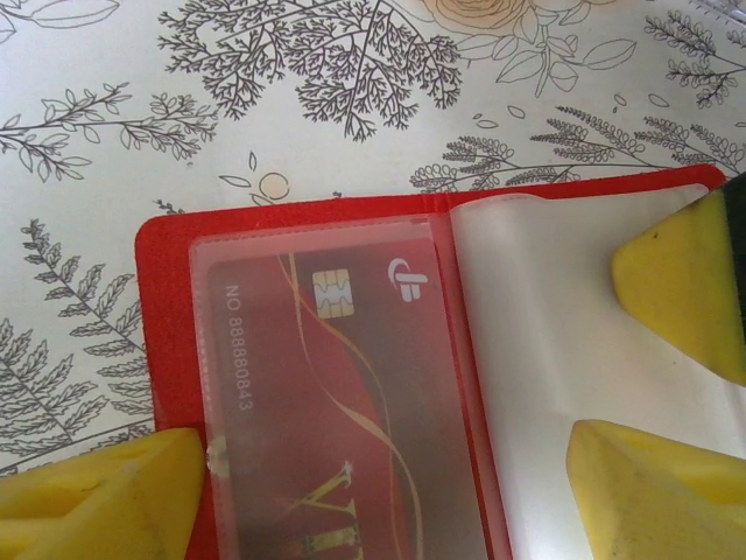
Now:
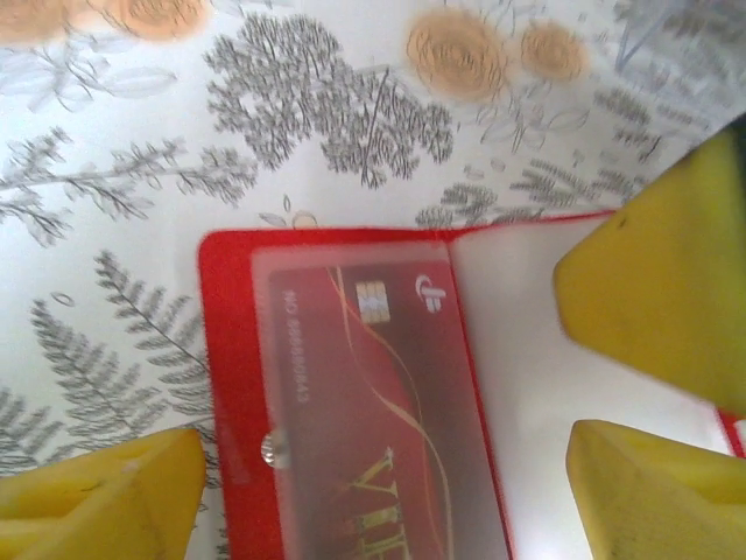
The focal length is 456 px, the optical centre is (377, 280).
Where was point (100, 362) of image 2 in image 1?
[28, 351]
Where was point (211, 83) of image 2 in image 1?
[162, 10]
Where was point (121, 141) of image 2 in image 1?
[52, 85]
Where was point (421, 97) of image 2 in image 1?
[423, 25]
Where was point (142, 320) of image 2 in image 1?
[77, 301]
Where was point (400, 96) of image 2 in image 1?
[397, 24]
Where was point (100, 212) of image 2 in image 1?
[27, 172]
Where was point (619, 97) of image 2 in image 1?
[678, 22]
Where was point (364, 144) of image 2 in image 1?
[349, 85]
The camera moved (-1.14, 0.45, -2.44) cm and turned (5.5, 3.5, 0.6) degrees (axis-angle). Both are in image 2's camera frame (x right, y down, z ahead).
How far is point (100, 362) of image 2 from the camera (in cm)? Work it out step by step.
Match in image 1: (28, 351)
Lens distortion: small
Without the rotation = (28, 351) rotated by (-5.5, -3.5, -0.6) degrees = (-25, 406)
Shift in x = -25 - 100 = -125 px
Pixels from centre = -25 - 377 = -402 px
Depth = (focal length * move right - pixels from centre * move ahead) / shift = (456 * (-1.14) - (-402) * (-2.44)) / (-125) = (-519.84 - 980.88) / (-125) = -1500.72 / (-125) = 12.0 cm
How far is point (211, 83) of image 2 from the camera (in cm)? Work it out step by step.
Match in image 1: (162, 10)
Lens distortion: small
Without the rotation = (162, 10) rotated by (-5.5, -3.5, -0.6) degrees = (136, 61)
Shift in x = 136 - 211 = -75 px
Pixels from centre = 136 - 377 = -241 px
Depth = (focal length * move right - pixels from centre * move ahead) / shift = (456 * (-1.14) - (-241) * (-2.44)) / (-75) = (-519.84 - 588.04) / (-75) = -1107.88 / (-75) = 14.8 cm
